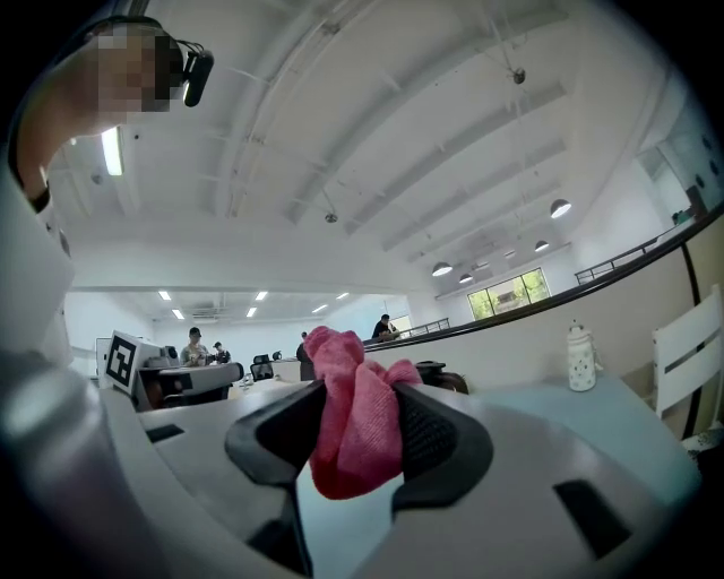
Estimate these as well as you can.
[request] Can you tell me which is farther away, the spot at <315, 221> or the pink cloth at pixel <354, 421>?
[reply] Depth comparison of the spot at <315, 221> and the pink cloth at pixel <354, 421>: the farther is the spot at <315, 221>.
[request] Please tell me the depth of the spot at <302, 184> as seen from the camera. Answer in metres.
[reply] Relative to the camera, the spot at <302, 184> sits at a depth of 2.43 meters.
[request] Camera-to-spot at <251, 165> range (metres)?
[reply] From the look of it, the spot at <251, 165> is 1.60 meters from the camera.
[request] Compute the depth of the spot at <264, 154> in camera coordinates. Answer in metres.
[reply] The distance between the lens and the spot at <264, 154> is 1.67 meters.
[request] How do the spot at <332, 356> and the spot at <363, 222> compare, which is closer to the camera?
[reply] Comparing the spot at <332, 356> and the spot at <363, 222>, the smaller distance from the camera belongs to the spot at <332, 356>.
[request] Camera-to-spot at <328, 443> range (metres)?
[reply] Along the camera's viewing axis, the spot at <328, 443> is 0.08 meters out.
